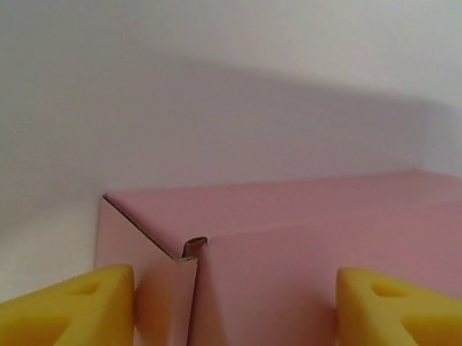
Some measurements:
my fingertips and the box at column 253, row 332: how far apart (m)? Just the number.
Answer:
0.012
